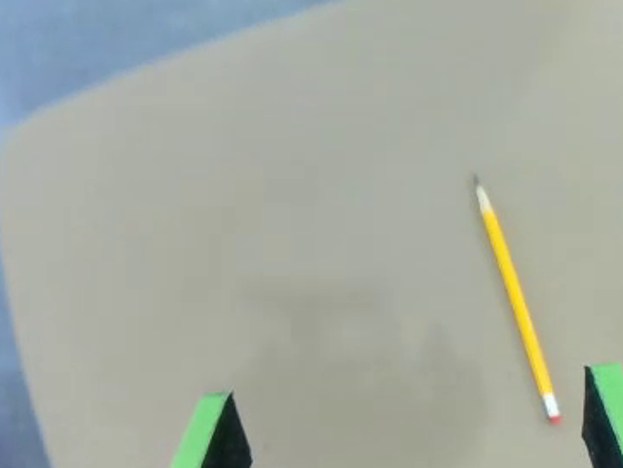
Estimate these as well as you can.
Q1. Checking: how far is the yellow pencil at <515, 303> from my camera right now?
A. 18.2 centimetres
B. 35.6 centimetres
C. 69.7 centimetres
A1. B

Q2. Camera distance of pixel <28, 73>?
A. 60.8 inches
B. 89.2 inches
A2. A

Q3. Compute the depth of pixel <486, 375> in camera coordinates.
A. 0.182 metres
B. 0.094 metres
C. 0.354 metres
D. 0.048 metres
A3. C

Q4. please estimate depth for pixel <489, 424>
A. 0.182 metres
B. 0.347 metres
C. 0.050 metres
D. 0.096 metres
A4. B

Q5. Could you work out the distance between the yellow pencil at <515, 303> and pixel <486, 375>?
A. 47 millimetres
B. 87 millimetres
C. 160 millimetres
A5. A

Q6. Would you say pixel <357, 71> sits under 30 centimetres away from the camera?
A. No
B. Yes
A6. A

